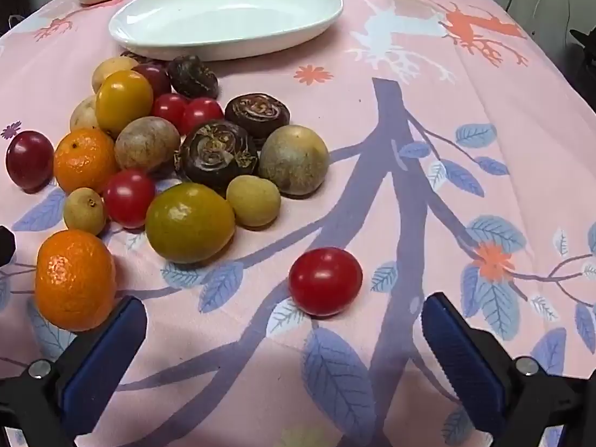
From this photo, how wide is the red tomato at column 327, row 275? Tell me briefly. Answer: 1.2 inches, roughly.
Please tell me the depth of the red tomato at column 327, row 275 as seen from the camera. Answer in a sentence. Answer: It's roughly 5.2 inches from the lens.
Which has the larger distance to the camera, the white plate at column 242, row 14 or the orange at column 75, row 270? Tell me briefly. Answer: The white plate, I'd say.
